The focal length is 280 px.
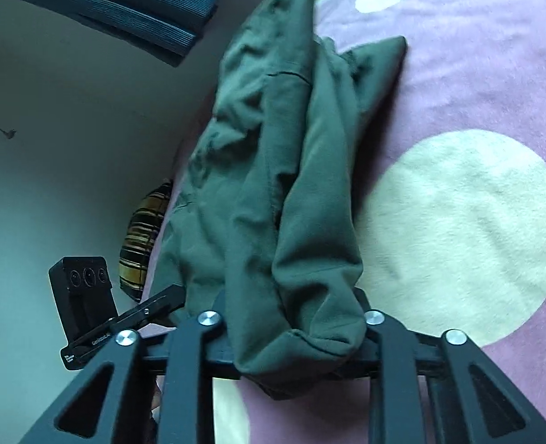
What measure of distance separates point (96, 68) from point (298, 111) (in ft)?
4.207

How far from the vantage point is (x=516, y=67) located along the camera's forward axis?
7.6cm

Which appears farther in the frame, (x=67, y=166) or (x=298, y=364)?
(x=67, y=166)

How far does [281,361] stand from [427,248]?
0.272 feet

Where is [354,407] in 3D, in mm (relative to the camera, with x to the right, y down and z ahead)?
(38, 94, 110)

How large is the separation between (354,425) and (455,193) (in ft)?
0.407

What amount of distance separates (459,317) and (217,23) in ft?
2.904

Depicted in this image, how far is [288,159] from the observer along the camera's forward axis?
0.374ft

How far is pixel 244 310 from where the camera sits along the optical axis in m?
0.087

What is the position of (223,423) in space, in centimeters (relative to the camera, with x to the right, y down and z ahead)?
(-4.9, 18.2, 19.4)

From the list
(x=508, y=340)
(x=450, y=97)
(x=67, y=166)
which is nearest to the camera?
(x=508, y=340)

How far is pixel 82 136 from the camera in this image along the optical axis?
1.027m

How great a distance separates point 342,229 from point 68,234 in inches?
51.06

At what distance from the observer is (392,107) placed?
0.150 m

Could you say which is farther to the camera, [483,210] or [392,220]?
[392,220]

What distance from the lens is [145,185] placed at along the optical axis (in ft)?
3.968

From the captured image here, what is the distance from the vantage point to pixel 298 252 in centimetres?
9.7

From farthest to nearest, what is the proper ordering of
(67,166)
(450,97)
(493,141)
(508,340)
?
(67,166), (450,97), (493,141), (508,340)

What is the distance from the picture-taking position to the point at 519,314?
0.206ft

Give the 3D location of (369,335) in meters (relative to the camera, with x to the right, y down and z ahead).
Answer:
(0.031, 0.038, 0.080)

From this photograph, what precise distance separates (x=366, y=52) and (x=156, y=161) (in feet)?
4.171

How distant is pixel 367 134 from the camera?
0.162 m

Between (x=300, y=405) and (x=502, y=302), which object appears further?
(x=300, y=405)
